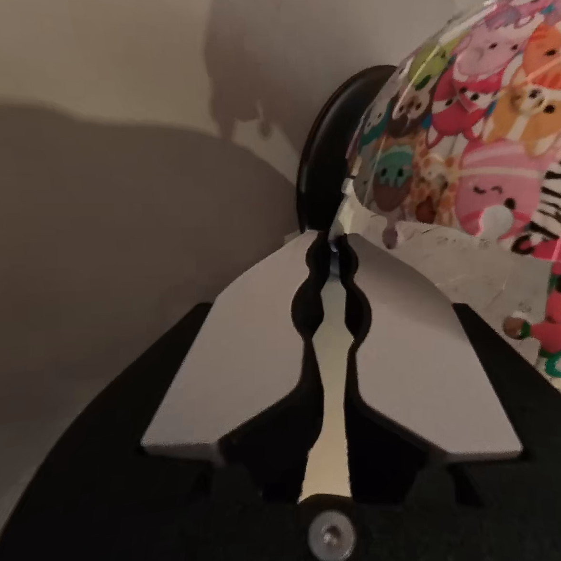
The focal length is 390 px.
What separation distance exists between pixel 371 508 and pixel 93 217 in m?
0.10

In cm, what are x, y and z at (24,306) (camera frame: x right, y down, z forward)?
(-6.2, 0.6, 10.7)

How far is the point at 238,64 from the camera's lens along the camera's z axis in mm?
113

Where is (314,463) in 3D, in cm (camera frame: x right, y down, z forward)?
(2.2, 10.2, 21.8)

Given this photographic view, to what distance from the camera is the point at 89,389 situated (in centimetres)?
12.5

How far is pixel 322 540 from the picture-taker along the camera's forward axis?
51 mm

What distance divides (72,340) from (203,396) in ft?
0.20

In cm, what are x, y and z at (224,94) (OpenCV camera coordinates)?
(-1.5, -5.4, 11.4)

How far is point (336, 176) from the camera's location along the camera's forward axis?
14.3cm

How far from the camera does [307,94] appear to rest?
0.424ft

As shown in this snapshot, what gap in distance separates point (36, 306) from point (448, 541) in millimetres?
106

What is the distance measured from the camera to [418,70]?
0.288ft

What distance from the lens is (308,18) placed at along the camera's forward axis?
4.70 inches

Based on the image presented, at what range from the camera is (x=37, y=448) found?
12.3cm

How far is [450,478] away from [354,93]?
12.4 cm

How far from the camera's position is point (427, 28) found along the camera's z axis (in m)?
0.15
